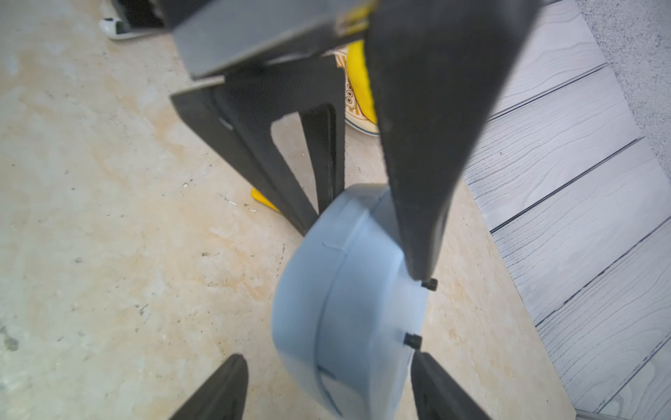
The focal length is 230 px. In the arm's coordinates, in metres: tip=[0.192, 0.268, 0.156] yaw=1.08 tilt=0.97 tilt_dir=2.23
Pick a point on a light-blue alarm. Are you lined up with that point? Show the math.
Light-blue alarm: pixel (344, 308)
Where the gripper would land if it went straight down: (248, 339)
Error right in the image ≈ -0.011 m, after correcting for the viewing angle (in raw pixels, the point is right of the landing spot)
Error up in the image ≈ 0.014 m
Image right, in the arm's axes = (cos(yaw), sin(yaw)) = (cos(1.08), sin(1.08)) = (0.471, 0.882)
Image up, in the arm's axes = (-sin(yaw), cos(yaw)) = (-0.882, 0.471)
Move = error right × image right + error up × image up = -0.011 × (0.471, 0.882) + 0.014 × (-0.882, 0.471) = (-0.018, -0.003) m
New position = tip + move = (0.192, 0.268) + (-0.018, -0.003) = (0.174, 0.265) m
Length of the move = √((-0.018)² + (-0.003)²) = 0.018 m
Lined up (within 0.02 m)? 0.018 < 0.02, so yes
